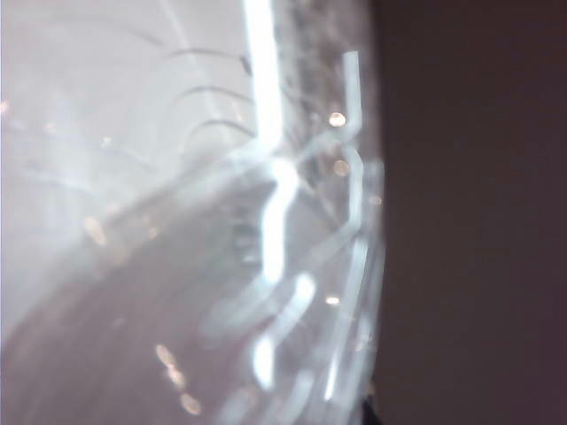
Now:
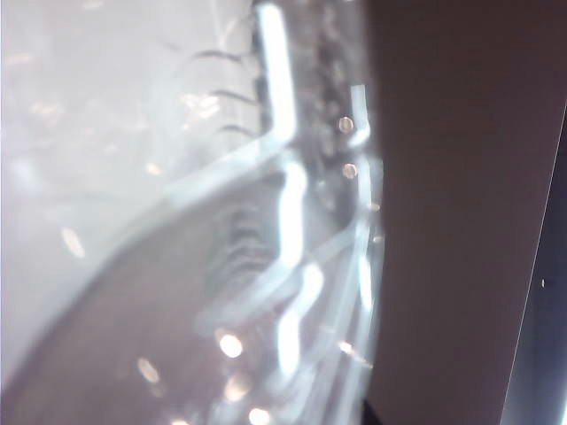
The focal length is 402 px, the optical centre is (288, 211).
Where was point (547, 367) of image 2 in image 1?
out of view
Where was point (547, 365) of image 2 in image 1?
out of view
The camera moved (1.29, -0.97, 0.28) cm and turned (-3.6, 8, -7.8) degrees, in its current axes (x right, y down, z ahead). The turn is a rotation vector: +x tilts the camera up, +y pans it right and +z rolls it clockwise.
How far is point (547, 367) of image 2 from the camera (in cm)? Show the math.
In image 1: out of view, so can't triangulate
Depth by eye ≈ 252.4 cm
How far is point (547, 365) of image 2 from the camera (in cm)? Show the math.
In image 1: out of view, so can't triangulate
Depth by eye ≈ 253.0 cm
